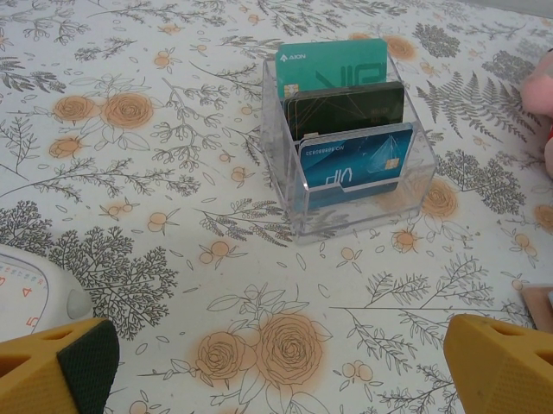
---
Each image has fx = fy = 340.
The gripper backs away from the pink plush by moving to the left.
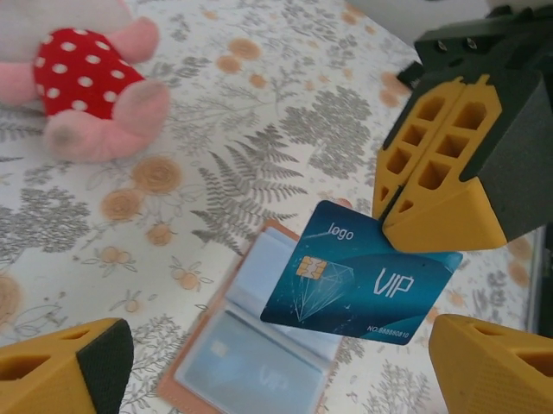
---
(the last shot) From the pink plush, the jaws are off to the right as seen in the photo.
